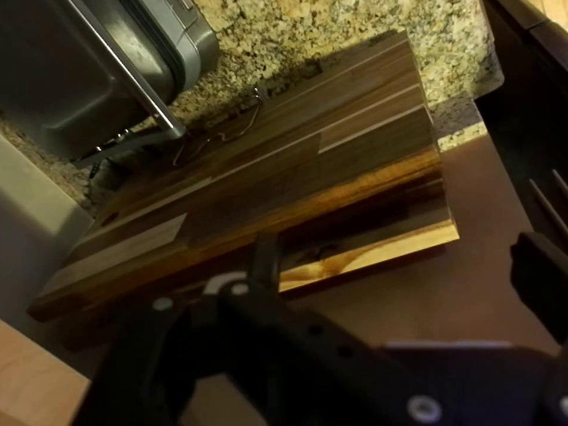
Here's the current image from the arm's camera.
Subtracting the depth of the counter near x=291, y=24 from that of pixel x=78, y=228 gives 11.3cm.
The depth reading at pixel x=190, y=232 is 45.2cm.
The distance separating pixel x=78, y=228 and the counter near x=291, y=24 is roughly 45.4cm.
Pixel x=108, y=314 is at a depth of 54.9cm.
